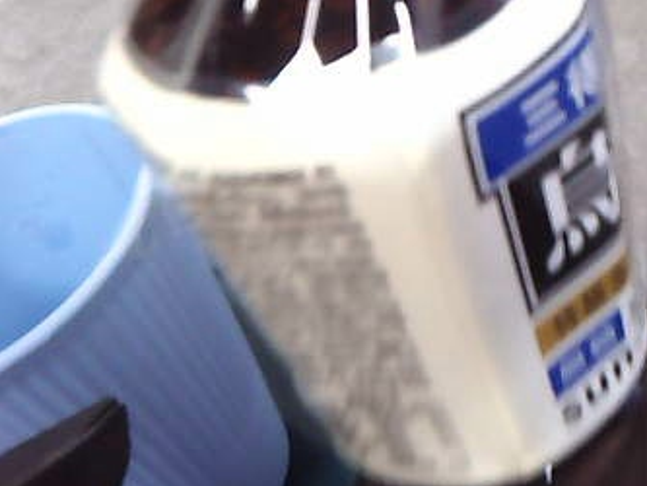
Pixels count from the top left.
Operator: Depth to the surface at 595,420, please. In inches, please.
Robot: The surface at 595,420 sits about 4.7in away.
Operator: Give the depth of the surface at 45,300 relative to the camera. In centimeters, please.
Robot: That's 24.6cm.
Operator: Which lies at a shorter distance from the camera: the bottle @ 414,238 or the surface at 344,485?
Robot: The bottle @ 414,238 is in front.
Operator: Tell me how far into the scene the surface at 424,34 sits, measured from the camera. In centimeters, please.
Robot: 8.2cm or so.
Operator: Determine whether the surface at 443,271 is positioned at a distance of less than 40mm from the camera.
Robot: no
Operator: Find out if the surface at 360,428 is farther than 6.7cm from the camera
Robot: yes
